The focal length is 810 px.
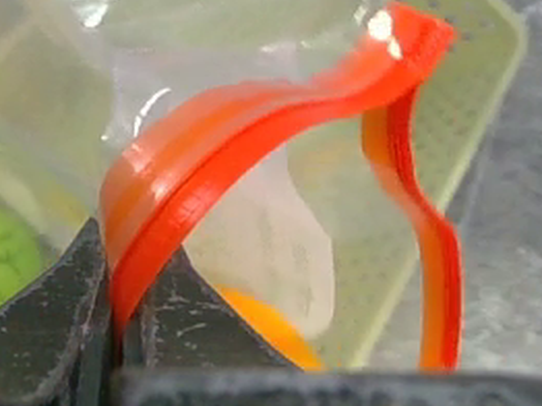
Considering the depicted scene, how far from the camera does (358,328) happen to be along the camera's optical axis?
385 millimetres

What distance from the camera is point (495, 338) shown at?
0.529 meters

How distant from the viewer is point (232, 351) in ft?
0.276

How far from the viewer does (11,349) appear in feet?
0.267

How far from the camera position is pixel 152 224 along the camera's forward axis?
9.7 centimetres

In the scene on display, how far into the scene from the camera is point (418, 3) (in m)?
0.498

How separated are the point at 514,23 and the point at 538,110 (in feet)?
0.464

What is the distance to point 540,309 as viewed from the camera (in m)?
0.557

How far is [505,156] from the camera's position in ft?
1.901

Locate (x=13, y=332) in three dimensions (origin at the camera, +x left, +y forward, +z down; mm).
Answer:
(28, 86, 14)

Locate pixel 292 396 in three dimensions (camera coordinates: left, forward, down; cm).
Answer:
(-0.1, 3.5, 0.8)

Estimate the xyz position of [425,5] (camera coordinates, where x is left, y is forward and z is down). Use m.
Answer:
(-0.093, 0.497, -0.120)

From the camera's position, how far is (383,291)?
393mm
